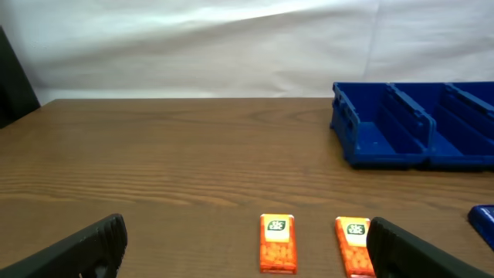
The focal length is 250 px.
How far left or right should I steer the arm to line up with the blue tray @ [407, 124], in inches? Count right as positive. 9.2
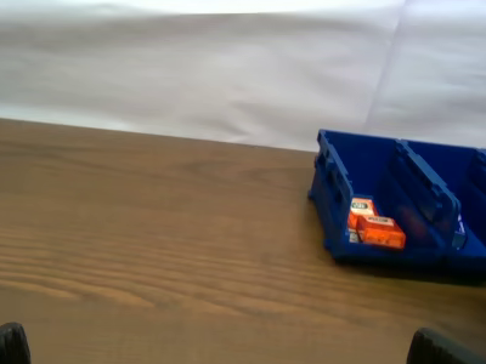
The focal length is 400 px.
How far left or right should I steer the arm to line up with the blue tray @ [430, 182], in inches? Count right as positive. 7.7
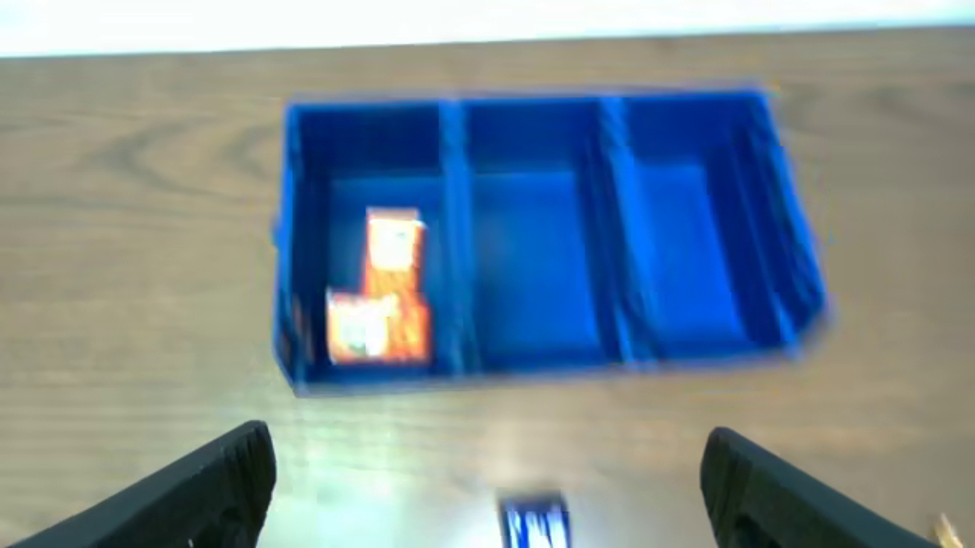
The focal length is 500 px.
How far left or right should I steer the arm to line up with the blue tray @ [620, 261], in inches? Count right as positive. 2.8
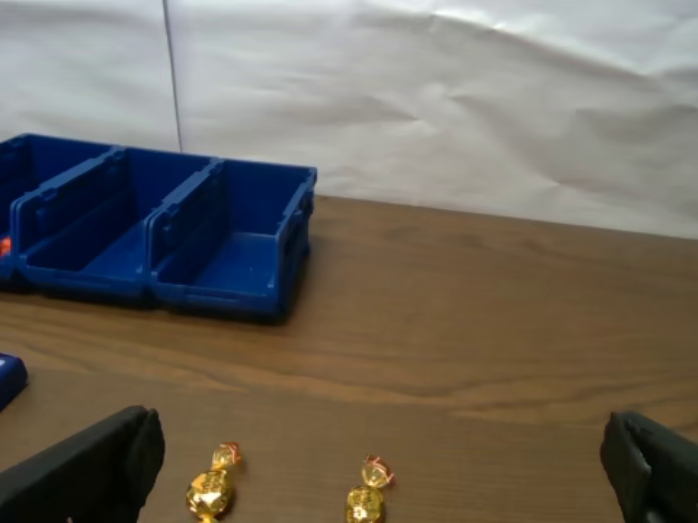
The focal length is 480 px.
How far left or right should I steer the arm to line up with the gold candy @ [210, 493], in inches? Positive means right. -3.7
